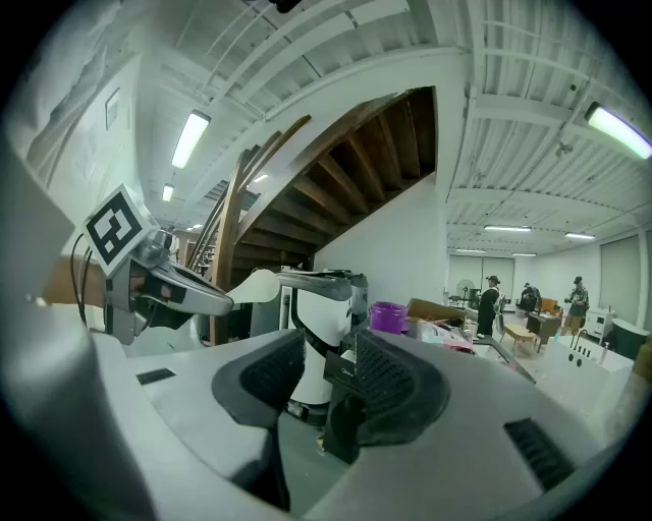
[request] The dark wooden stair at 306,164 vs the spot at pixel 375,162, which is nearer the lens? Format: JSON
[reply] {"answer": "dark wooden stair at 306,164"}
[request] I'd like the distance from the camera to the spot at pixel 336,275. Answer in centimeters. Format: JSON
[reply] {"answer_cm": 110.2}
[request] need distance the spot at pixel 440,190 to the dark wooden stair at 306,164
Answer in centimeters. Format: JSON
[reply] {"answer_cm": 196.6}
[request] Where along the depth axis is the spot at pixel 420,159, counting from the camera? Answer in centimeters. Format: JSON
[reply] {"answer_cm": 156.8}
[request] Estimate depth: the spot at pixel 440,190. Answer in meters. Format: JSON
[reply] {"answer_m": 1.821}
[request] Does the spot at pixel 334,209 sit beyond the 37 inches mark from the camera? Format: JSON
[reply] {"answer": true}
